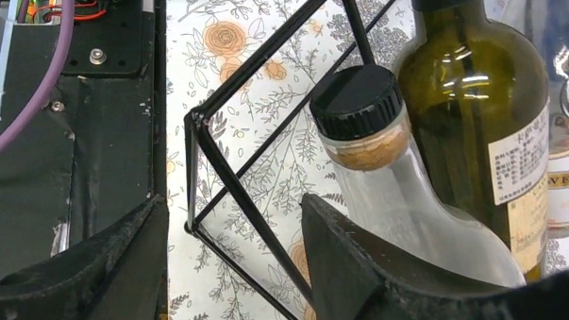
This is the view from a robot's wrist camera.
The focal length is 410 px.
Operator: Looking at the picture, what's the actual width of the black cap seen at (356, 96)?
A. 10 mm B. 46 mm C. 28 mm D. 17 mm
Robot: C.
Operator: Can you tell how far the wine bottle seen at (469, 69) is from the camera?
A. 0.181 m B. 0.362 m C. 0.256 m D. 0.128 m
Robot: A.
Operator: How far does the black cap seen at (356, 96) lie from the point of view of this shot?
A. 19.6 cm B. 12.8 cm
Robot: B.
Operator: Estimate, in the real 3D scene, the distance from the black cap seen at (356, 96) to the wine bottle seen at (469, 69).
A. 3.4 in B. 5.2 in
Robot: A.
